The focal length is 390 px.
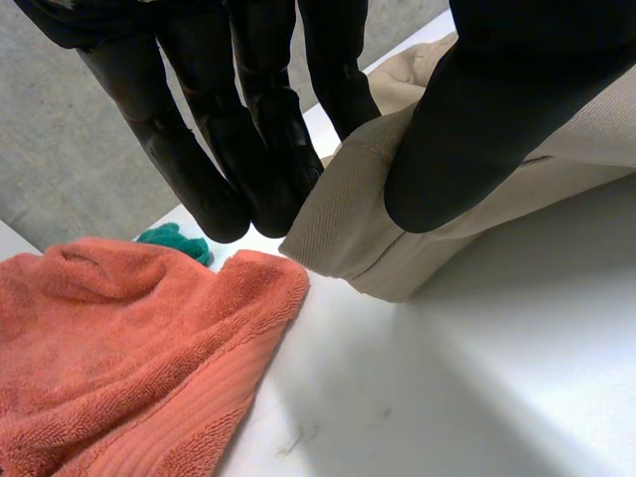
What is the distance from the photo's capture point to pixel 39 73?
56.2 centimetres

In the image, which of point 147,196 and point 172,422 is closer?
point 172,422

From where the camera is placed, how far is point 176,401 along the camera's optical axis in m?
0.229

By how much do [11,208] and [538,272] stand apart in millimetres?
732

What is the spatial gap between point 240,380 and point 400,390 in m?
0.101

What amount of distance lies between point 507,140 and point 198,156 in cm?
8.6

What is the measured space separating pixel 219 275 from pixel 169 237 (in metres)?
0.180

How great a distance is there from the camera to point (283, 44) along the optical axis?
0.131m

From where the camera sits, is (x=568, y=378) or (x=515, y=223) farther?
(x=515, y=223)

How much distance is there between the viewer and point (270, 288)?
0.999 ft

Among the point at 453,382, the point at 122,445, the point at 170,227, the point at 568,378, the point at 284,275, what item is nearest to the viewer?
the point at 568,378

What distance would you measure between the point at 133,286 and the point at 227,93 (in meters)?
0.330

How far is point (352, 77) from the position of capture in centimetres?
14.7

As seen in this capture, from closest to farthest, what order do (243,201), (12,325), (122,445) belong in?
(243,201), (122,445), (12,325)

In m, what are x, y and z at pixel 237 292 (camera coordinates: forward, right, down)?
(0.300, -0.063, 0.039)

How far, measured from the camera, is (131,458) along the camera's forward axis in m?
0.206

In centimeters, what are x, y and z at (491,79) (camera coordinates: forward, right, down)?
(6.5, 2.9, -2.7)

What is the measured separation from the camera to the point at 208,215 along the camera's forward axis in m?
0.120

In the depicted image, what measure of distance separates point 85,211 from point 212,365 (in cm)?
53.8

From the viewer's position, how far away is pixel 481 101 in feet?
0.223

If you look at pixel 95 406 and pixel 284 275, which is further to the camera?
pixel 284 275

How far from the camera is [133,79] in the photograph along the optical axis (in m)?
0.104

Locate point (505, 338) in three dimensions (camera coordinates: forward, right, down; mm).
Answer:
(175, 84, 44)
